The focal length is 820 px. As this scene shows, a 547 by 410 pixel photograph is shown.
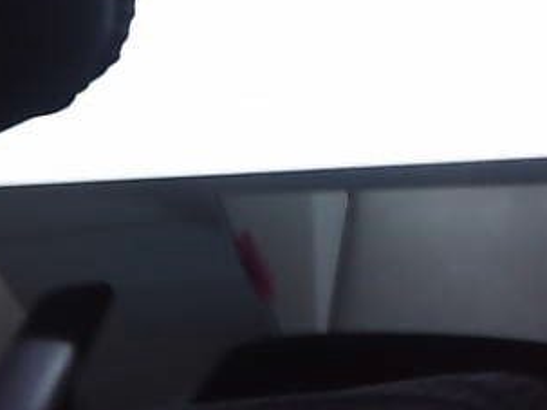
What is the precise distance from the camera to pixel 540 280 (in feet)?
4.728

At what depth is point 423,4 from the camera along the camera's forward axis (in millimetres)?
749

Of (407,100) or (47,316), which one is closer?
(407,100)

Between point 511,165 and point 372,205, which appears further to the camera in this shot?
point 372,205

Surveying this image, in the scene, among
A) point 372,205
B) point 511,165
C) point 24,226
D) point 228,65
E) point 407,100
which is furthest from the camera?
point 372,205

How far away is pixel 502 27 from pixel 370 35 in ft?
0.384

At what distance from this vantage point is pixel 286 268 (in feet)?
4.205

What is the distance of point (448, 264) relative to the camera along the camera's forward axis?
1.527 metres

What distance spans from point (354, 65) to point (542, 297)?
2.770ft

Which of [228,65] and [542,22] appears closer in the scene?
[542,22]

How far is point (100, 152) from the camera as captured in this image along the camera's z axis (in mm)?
738

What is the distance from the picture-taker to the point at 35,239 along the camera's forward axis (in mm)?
1258

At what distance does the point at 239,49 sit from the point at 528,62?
287mm

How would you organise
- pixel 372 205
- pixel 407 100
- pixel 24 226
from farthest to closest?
pixel 372 205 → pixel 24 226 → pixel 407 100

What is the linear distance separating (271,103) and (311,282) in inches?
28.87

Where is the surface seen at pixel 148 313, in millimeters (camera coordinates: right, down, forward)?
(-197, 171, 1304)

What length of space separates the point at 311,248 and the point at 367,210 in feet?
1.024

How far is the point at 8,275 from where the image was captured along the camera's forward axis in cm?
134.4

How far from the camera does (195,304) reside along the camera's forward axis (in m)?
1.254

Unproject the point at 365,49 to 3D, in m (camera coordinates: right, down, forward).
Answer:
(0.081, -0.137, 0.721)

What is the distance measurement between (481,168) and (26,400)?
1.409 feet

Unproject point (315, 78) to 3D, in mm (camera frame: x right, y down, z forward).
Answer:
(36, -110, 711)

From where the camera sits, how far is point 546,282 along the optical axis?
56.46 inches
